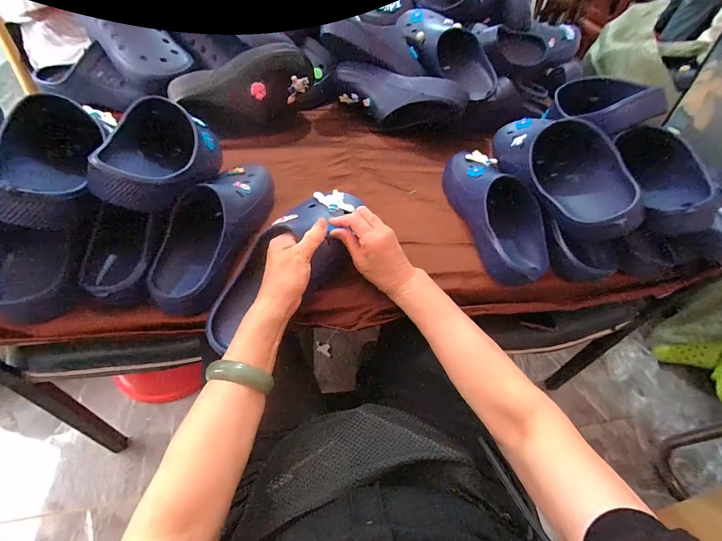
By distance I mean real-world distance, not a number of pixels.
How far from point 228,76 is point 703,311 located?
4.998 ft

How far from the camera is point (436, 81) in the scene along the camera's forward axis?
68.9 centimetres

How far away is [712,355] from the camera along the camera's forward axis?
109.9 cm

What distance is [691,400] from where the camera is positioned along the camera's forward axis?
1.063 metres

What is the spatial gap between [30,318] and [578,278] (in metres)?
0.735

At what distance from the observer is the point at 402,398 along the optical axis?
0.479 meters

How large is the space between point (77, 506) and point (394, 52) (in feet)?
4.024

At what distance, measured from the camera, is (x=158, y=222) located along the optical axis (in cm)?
42.6

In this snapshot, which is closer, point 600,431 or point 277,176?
point 277,176

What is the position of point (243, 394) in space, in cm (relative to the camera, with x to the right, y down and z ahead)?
(-11.2, 11.8, 31.2)

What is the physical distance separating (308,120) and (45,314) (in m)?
0.571

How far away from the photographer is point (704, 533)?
0.680 metres

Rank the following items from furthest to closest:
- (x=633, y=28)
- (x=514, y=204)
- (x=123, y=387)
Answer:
(x=633, y=28), (x=123, y=387), (x=514, y=204)

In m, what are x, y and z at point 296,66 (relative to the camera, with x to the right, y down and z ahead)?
(-0.129, -0.409, 0.671)

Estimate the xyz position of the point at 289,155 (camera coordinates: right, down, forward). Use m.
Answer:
(-0.133, -0.214, 0.623)

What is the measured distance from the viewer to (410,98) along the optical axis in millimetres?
694

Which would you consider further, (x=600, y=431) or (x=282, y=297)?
(x=600, y=431)

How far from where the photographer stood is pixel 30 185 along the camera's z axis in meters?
0.371

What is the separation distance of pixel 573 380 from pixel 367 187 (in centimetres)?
99.8

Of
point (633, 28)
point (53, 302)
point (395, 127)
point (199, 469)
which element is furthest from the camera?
point (633, 28)

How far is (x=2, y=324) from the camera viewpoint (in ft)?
1.248

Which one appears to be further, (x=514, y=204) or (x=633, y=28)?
(x=633, y=28)

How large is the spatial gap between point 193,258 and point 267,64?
44.4 centimetres
